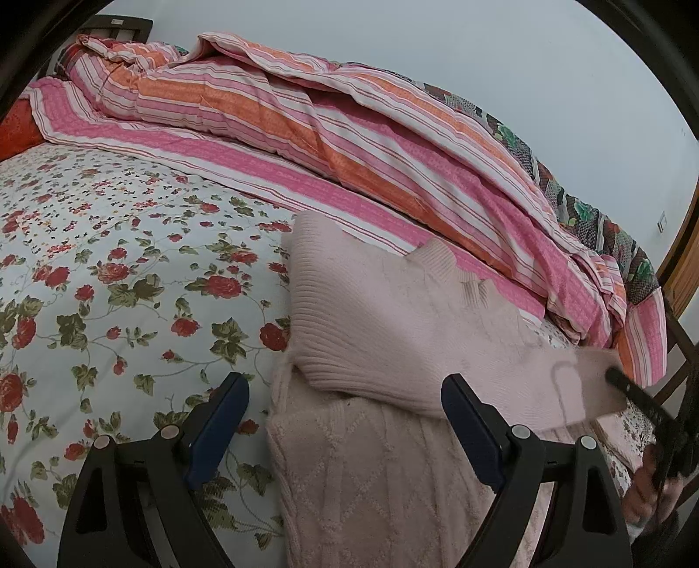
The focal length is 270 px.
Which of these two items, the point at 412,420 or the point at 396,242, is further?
the point at 396,242

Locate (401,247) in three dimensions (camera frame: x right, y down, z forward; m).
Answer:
(0.065, -0.061, 0.305)

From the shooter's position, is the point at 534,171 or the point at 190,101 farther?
the point at 534,171

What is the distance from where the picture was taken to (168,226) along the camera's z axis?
16.2 centimetres

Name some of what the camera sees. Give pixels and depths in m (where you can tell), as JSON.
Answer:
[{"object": "pale pink knitted sweater", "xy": [385, 332]}, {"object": "floral bedsheet", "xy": [109, 271]}, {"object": "striped pink-and-orange quilt", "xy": [306, 122], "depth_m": 0.288}]

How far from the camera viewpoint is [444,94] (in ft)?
1.206

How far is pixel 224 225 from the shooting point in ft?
0.637

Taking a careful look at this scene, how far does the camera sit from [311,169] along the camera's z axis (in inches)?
13.19

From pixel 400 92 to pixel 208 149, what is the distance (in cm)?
27.4

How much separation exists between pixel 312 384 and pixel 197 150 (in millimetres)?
331

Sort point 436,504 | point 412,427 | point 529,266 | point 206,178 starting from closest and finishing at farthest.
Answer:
point 436,504, point 412,427, point 206,178, point 529,266

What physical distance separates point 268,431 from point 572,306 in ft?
1.790

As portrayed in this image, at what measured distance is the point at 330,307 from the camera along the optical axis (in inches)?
5.67

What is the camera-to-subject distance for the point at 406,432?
11.5cm

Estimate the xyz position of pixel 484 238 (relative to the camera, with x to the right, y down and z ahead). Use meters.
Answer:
(0.207, -0.090, 0.354)

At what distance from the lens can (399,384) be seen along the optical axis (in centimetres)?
12.7

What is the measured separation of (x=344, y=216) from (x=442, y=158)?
0.161 m

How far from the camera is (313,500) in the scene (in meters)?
0.079
